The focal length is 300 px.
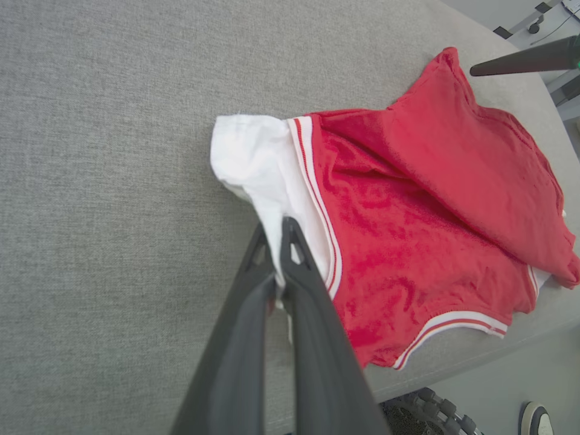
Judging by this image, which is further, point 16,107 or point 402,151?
point 402,151

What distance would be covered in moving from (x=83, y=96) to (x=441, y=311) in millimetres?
296

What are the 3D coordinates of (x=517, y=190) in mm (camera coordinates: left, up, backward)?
(-237, 28, -321)

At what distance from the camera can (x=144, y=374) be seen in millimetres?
147

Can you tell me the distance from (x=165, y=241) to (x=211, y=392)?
4.73 inches

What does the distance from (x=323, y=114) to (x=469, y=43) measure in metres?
0.35

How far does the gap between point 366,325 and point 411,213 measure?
98 mm

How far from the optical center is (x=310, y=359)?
0.06 metres

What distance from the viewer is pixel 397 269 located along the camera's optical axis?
0.728 feet

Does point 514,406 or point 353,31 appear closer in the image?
point 353,31

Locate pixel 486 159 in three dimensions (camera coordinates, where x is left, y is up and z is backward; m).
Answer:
(-0.201, 0.060, -0.314)

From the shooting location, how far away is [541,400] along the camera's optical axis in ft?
2.74

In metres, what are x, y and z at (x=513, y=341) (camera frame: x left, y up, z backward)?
(-0.237, -0.131, -0.328)

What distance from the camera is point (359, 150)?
22.0cm

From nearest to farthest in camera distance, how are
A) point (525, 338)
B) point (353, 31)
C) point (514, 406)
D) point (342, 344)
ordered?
point (342, 344), point (353, 31), point (525, 338), point (514, 406)

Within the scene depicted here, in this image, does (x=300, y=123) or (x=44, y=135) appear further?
(x=300, y=123)

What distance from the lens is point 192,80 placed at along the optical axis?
0.596 feet

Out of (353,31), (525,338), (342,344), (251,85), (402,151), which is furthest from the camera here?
(525,338)

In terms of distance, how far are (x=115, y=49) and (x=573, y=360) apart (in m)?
1.41

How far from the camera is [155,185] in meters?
0.16

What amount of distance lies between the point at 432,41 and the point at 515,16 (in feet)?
2.06

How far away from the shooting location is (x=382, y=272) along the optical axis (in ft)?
0.71

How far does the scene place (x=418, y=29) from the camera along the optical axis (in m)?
0.35
